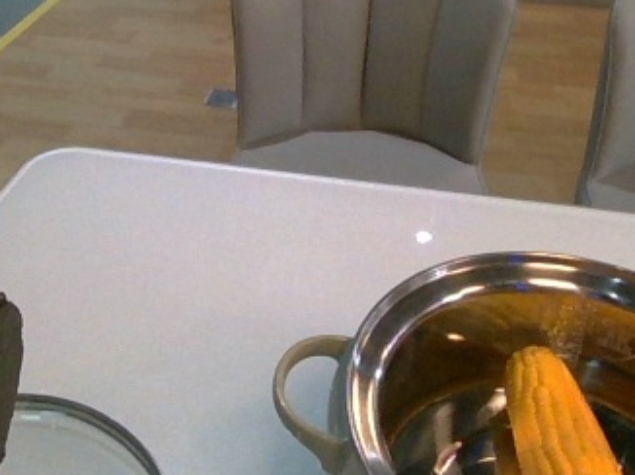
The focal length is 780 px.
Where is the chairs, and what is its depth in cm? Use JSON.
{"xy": [374, 18], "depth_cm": 142.5}
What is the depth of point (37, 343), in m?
0.605
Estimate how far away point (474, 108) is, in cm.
135.7
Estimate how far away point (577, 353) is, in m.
0.460
